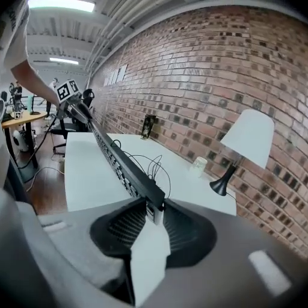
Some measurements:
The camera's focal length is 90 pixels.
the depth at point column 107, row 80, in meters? 1.588
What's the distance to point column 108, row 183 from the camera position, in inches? 9.2
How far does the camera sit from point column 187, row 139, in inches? 22.3
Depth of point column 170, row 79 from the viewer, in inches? 23.6
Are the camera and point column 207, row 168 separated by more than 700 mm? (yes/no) no
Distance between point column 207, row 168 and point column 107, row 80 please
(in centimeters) 248.8
